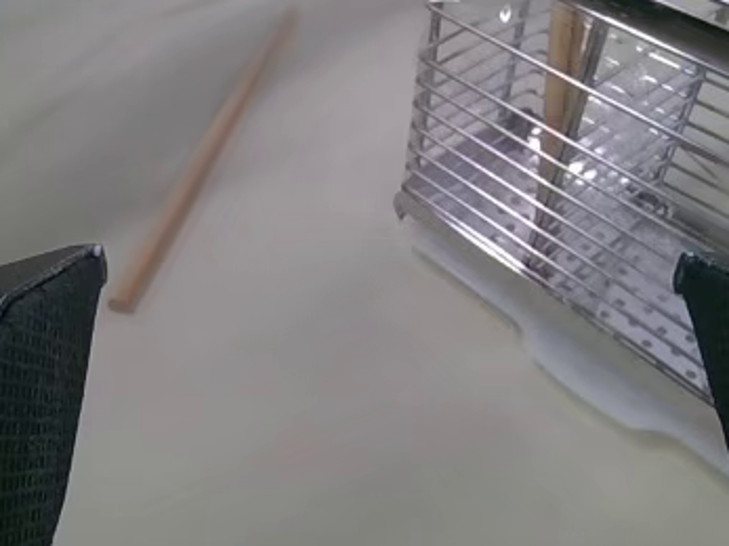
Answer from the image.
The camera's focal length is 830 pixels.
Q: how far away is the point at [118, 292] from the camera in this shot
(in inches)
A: 12.3 inches
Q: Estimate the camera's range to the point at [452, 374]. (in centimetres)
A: 30.6 centimetres
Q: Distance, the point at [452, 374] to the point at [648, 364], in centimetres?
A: 6.5 centimetres
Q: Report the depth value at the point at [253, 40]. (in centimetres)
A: 43.7 centimetres
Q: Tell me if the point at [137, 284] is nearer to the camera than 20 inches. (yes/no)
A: Yes
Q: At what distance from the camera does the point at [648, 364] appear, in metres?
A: 0.287 metres
